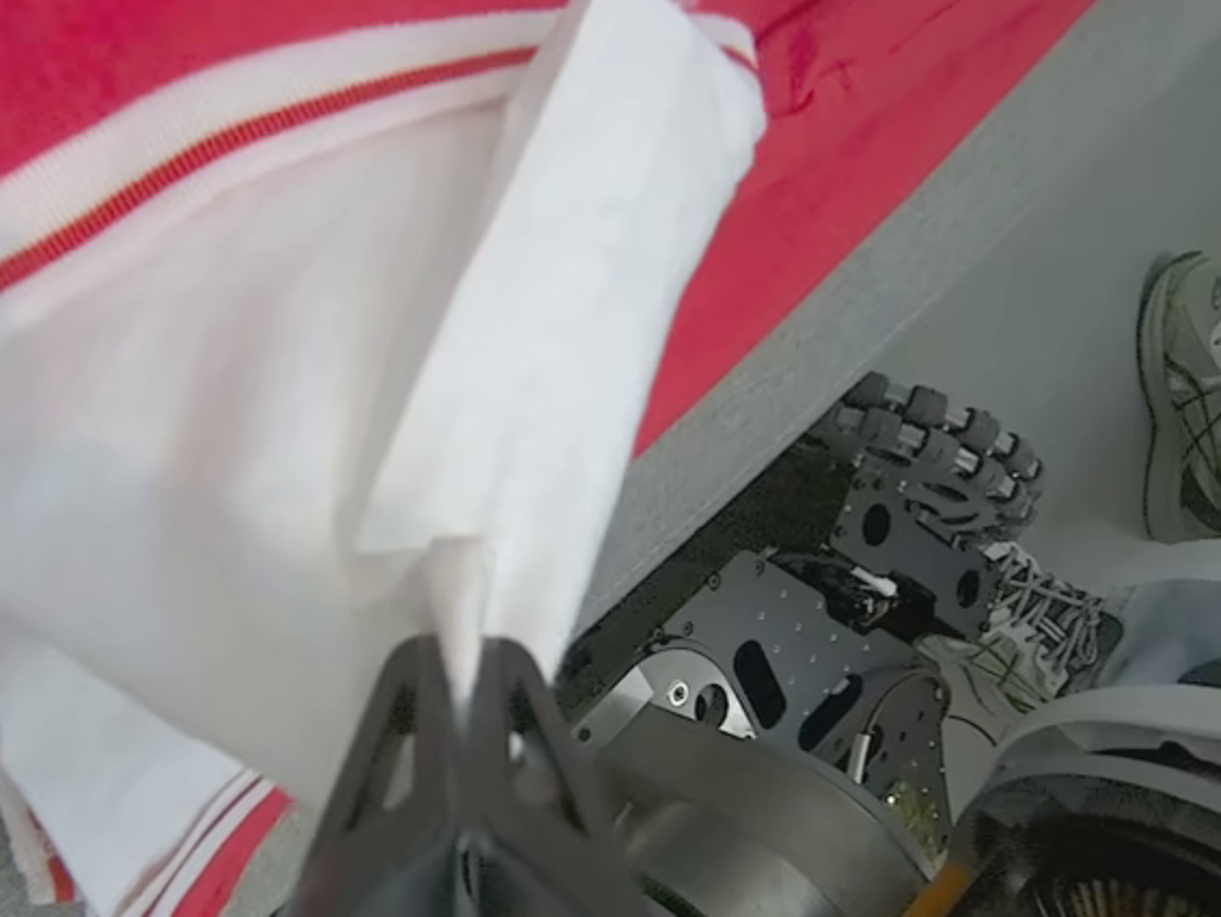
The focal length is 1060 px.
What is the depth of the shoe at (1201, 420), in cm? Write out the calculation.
Actual size ≈ 27.9 cm
Endpoints: (1195, 253), (1206, 537)
Size in the image = √((1206 - 1195)² + (537 - 253)²) = 284 px
Distance = focal length · actual size / size in the image = 1060 · 27.9 / 284 = 104.1 cm
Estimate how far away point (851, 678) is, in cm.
66.6
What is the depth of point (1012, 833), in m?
0.38
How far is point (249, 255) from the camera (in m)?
0.16
